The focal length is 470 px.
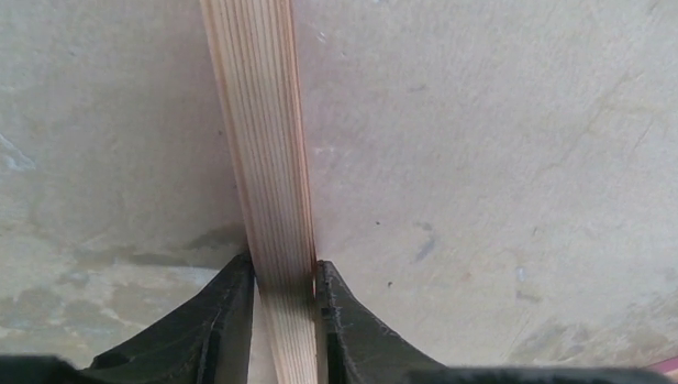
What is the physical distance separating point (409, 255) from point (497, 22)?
82mm

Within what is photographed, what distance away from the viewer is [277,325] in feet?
0.514

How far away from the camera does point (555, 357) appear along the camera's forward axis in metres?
0.252

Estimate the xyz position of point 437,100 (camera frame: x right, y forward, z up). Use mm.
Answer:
(28, 137, 26)

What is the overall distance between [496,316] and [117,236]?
0.161 metres

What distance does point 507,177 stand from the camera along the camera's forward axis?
0.164 metres

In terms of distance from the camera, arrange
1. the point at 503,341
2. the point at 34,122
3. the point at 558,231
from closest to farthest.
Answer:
the point at 34,122 < the point at 558,231 < the point at 503,341

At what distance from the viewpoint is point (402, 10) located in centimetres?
11.8

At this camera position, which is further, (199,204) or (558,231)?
(558,231)

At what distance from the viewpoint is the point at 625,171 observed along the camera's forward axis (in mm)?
182

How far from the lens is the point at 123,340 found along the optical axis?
0.152 metres

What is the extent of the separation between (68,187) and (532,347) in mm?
218

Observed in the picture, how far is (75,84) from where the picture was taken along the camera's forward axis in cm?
10.3

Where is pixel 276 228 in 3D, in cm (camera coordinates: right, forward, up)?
(-1.8, 13.5, -1.0)

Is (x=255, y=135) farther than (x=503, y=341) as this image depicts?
No

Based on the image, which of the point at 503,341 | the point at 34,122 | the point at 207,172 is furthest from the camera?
the point at 503,341

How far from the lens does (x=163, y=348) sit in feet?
0.249

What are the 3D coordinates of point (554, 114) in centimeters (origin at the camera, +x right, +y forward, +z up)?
(6.8, 15.4, 2.5)

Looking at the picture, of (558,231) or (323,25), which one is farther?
(558,231)

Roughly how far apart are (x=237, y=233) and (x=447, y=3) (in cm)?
8.6

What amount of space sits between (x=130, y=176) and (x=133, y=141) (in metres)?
0.011

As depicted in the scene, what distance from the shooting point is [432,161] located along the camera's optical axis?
149 mm

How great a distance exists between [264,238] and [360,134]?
41 millimetres
